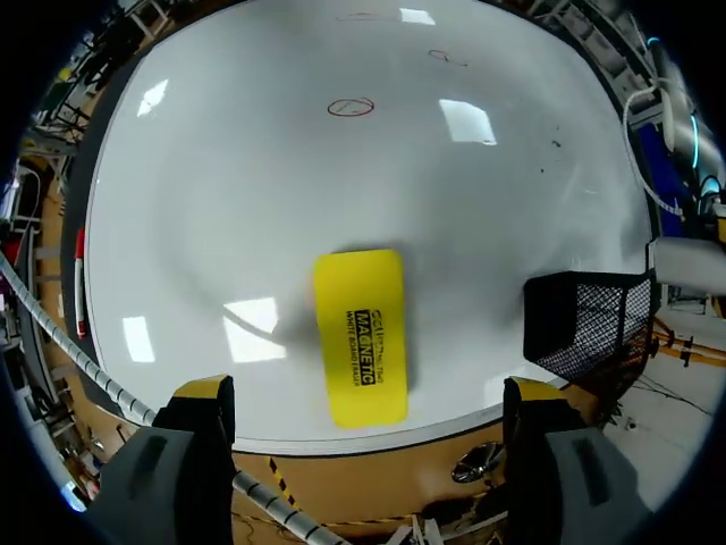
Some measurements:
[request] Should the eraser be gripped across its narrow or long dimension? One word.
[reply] narrow
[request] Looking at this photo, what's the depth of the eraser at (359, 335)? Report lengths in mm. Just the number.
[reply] 130
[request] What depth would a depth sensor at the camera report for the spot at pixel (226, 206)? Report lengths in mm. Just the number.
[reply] 146
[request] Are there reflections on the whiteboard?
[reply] yes, several bright patches
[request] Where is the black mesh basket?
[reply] on the whiteboard's right edge
